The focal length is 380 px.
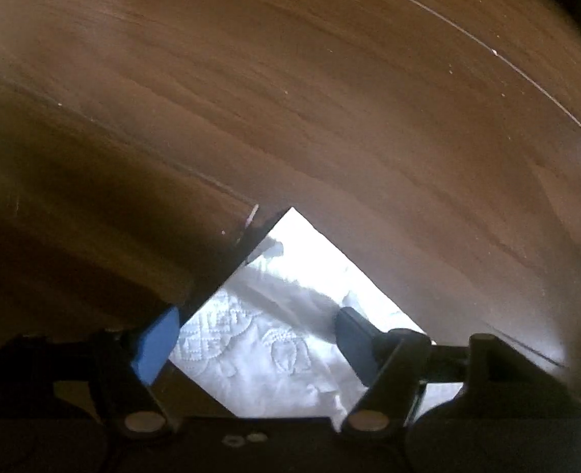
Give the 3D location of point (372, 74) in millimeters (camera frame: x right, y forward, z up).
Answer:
(40, 166, 76)

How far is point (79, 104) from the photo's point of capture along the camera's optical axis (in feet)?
0.502

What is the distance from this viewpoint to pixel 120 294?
0.512 feet

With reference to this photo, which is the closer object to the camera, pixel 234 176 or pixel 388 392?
pixel 388 392

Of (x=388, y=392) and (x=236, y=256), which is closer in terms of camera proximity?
(x=388, y=392)

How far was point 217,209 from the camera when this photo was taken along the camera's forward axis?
0.527ft

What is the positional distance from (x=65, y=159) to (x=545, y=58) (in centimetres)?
27.4

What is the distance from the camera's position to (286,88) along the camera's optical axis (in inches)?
6.39

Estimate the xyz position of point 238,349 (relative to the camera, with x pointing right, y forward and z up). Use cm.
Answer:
(-2.1, 15.5, -4.8)

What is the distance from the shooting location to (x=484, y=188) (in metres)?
0.172

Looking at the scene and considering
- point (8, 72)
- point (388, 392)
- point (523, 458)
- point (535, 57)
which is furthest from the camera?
point (535, 57)

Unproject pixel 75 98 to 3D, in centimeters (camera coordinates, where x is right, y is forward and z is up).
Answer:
(-10.2, 15.3, 6.6)

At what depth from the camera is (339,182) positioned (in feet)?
0.542

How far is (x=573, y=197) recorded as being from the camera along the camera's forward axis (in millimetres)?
179

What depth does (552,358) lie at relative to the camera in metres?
0.182

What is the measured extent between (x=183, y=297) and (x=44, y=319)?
0.072 meters

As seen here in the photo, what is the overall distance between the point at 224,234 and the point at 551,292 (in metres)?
0.180

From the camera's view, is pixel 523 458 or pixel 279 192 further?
pixel 279 192

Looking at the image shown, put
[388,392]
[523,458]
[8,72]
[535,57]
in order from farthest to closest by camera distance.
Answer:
1. [535,57]
2. [8,72]
3. [388,392]
4. [523,458]

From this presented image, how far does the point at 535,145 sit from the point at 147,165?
0.201 m

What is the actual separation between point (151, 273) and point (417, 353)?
118 millimetres

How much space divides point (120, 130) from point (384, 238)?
0.129m

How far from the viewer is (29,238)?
0.151 m
